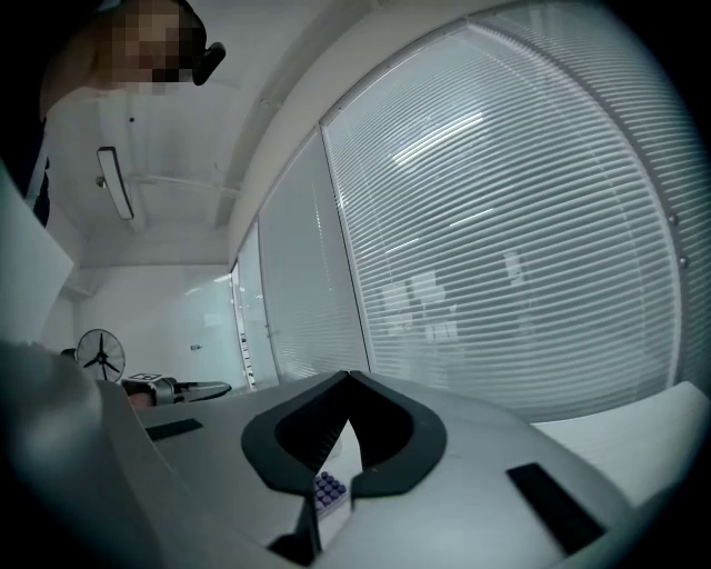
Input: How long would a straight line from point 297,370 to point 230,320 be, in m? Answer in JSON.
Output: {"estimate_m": 2.311}
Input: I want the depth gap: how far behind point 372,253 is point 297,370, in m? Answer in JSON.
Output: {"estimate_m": 0.438}
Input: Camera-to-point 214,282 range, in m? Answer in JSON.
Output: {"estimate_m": 2.441}
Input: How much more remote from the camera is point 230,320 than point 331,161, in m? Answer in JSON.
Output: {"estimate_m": 1.773}
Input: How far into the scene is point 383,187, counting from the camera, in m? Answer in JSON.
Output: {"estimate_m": 0.553}
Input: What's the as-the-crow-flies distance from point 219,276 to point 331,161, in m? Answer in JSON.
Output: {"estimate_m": 2.962}
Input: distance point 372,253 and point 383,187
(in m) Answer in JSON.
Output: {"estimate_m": 0.249}
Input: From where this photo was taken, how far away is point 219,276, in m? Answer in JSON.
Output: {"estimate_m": 2.508}
